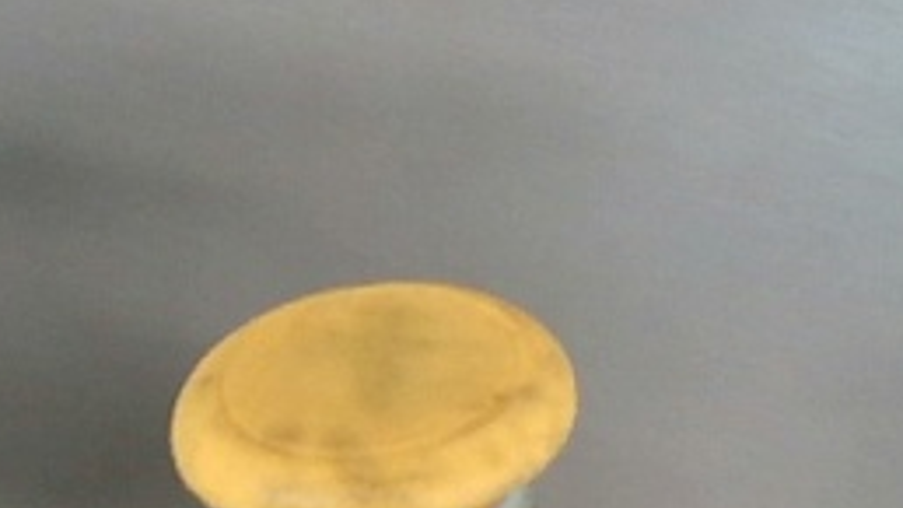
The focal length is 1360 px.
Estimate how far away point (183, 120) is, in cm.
30.2
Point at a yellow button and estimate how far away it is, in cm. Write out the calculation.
Pixel: (376, 415)
Opposite edges: (176, 415), (572, 415)
Size in the image = 572 - 176 = 396 px
Actual size ≈ 3.7 cm
Distance from the camera = focal length · actual size / size in the image = 1360 · 3.7 / 396 = 12.7 cm
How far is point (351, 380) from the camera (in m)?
0.13
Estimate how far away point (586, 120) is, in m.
0.30
